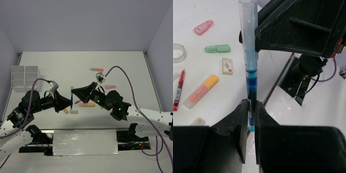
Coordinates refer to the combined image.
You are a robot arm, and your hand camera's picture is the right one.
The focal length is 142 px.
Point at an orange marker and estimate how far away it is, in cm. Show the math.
Location: (200, 91)
Endpoints: (185, 106), (216, 76)
Apparent size = √((216 − 185)² + (106 − 76)²) = 43 px
Actual size ≈ 11.6 cm
Distance from the camera = focal length × actual size / apparent size = 142 × 11.6 / 43 = 38.3 cm
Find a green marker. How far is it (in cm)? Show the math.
Location: (217, 48)
Endpoints: (204, 49), (230, 48)
Apparent size = √((230 − 204)² + (49 − 48)²) = 26 px
Actual size ≈ 8.4 cm
Distance from the camera = focal length × actual size / apparent size = 142 × 8.4 / 26 = 45.9 cm
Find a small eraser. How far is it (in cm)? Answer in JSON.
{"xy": [227, 66], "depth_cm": 44.5}
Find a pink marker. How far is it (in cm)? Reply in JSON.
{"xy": [203, 27], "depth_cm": 46.8}
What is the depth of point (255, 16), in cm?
8.8
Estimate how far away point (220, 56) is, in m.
0.466
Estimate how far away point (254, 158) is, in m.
0.064
